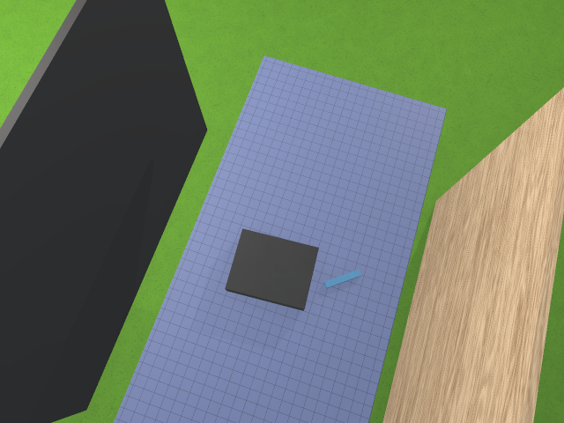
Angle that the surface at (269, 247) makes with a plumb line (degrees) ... 90
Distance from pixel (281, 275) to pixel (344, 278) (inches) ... 6
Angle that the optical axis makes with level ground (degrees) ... 73
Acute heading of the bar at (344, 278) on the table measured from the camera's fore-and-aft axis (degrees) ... 68
